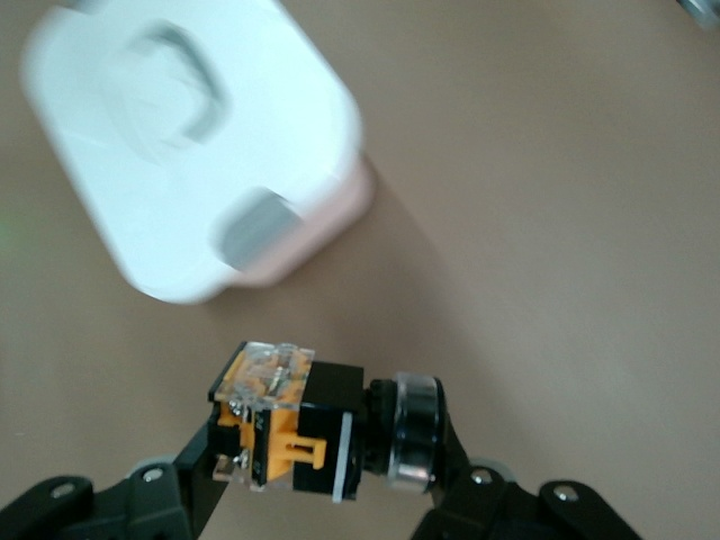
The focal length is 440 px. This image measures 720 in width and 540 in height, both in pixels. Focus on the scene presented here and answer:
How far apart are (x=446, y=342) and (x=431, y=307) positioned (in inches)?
1.53

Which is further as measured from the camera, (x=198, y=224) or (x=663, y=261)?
(x=663, y=261)

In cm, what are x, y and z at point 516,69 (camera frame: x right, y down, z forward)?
(16.6, -21.8, 46.4)

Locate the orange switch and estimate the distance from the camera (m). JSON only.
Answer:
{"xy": [290, 422], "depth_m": 0.120}

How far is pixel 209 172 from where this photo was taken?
1.074 feet

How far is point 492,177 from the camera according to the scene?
0.457m

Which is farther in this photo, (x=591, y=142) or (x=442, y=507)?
(x=591, y=142)

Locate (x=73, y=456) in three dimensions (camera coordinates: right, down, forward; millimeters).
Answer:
(-366, 233, 546)

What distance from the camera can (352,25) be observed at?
0.528 metres

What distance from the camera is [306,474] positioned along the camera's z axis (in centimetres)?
12.2

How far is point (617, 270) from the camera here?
41.7cm

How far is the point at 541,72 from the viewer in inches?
18.01

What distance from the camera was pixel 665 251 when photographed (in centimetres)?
40.9

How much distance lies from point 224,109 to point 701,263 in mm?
440

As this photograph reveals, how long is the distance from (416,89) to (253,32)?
0.217 meters

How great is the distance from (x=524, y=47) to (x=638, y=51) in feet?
0.360

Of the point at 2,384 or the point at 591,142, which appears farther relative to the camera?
the point at 2,384

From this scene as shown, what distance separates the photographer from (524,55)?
46.3cm
